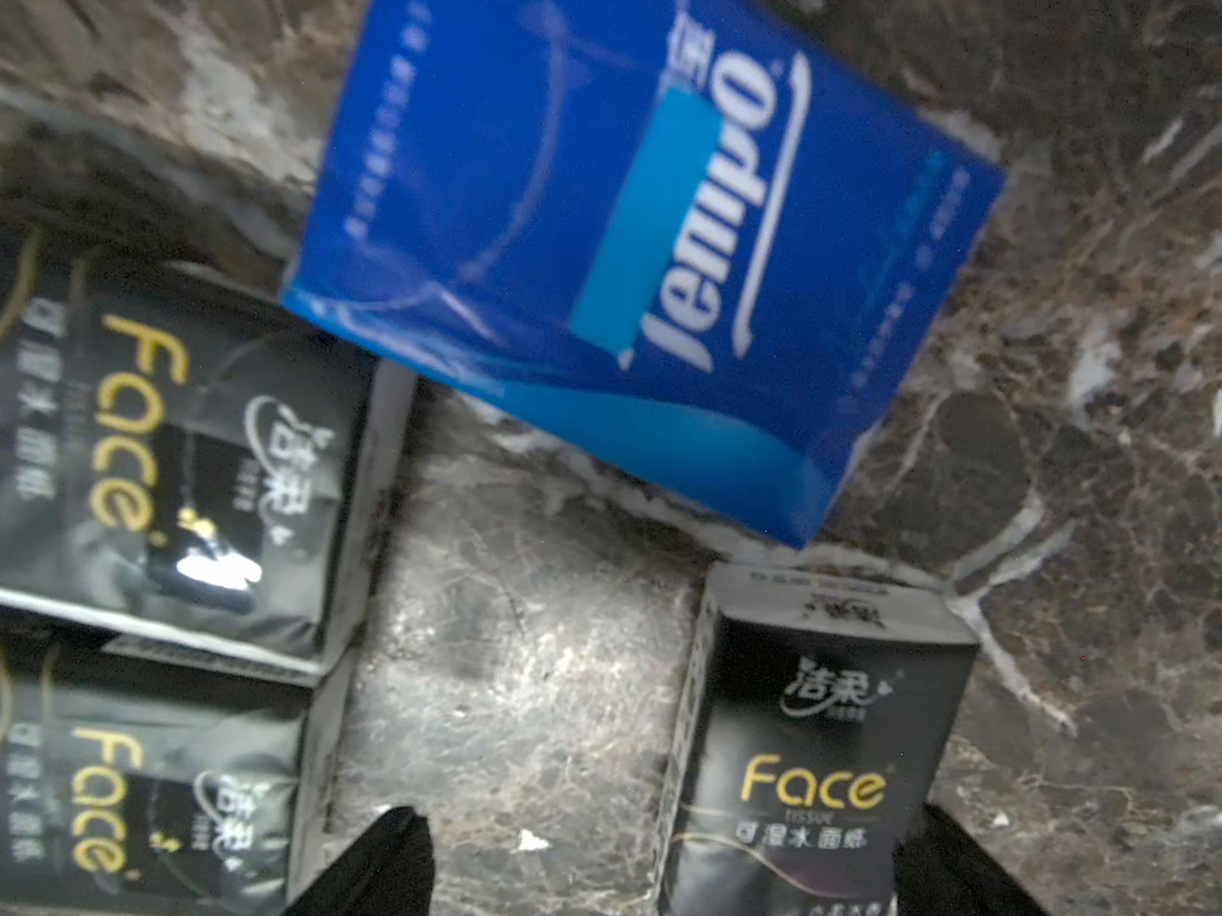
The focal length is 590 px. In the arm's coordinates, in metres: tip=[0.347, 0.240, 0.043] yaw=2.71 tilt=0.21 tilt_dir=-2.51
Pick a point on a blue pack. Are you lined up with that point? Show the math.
Blue pack: at (643, 222)
Going straight down, the gripper lands at: (644, 705)
Gap right in the picture: about -0.002 m
Gap up in the picture: about 0.084 m
Picture right, in the arm's axes = (cos(yaw), sin(yaw)) = (cos(2.71), sin(2.71)) = (-0.908, 0.418)
Picture up, in the arm's axes = (-sin(yaw), cos(yaw)) = (-0.418, -0.908)
Move = gap right * picture right + gap up * picture up = -0.002 * (-0.908, 0.418) + 0.084 * (-0.418, -0.908) = (-0.033, -0.077) m
Goal = tip + move = (0.347, 0.240) + (-0.033, -0.077) = (0.314, 0.163) m
Distance to move = sqrt((-0.033)^2 + (-0.077)^2) = 0.084 m
Lined up (within 0.02 m)? 0.084 >= 0.02, so no
